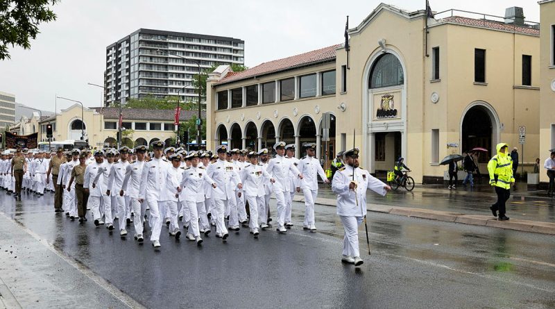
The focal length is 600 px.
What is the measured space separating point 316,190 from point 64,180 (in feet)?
26.9

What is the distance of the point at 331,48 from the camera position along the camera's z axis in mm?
44188

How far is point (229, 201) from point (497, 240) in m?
5.71

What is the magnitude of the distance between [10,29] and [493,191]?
22.6 meters

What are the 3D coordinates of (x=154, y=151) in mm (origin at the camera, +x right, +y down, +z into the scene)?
(-2477, -70, 12008)

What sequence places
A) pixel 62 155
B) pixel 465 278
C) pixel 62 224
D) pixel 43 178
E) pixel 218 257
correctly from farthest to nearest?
pixel 43 178 → pixel 62 155 → pixel 62 224 → pixel 218 257 → pixel 465 278

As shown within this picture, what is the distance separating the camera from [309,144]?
14648 millimetres

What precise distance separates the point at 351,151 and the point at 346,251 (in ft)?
5.19

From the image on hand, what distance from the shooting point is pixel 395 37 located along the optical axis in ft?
111

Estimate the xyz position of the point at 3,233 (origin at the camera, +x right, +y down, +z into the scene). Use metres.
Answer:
(-6.07, 1.75, 13.21)

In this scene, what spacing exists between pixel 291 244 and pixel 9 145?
1650 inches

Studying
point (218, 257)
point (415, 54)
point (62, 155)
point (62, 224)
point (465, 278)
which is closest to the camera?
point (465, 278)

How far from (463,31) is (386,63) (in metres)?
5.18

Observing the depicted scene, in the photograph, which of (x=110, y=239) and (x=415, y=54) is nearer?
(x=110, y=239)

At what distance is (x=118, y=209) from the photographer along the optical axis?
1309 centimetres

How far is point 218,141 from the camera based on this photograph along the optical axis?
56.7m

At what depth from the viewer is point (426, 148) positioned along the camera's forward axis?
32.1 metres

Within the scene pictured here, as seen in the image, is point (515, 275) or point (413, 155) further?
point (413, 155)

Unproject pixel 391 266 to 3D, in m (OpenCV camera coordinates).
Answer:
(1.71, 1.68, 8.96)

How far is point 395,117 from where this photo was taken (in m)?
34.4

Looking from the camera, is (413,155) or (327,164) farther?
(327,164)

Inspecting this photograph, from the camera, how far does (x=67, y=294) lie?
7.42m

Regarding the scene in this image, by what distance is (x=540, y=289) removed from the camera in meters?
7.43
